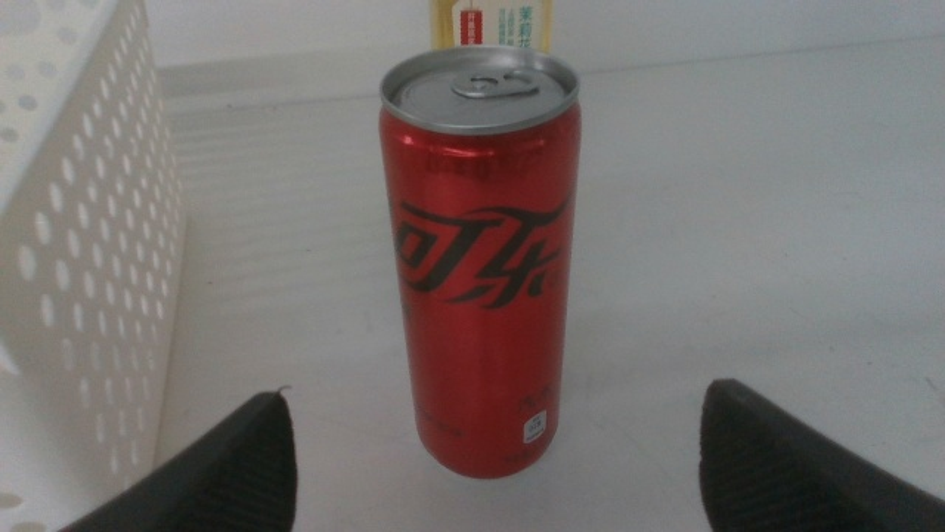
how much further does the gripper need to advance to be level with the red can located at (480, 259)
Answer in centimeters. 7.4 centimeters
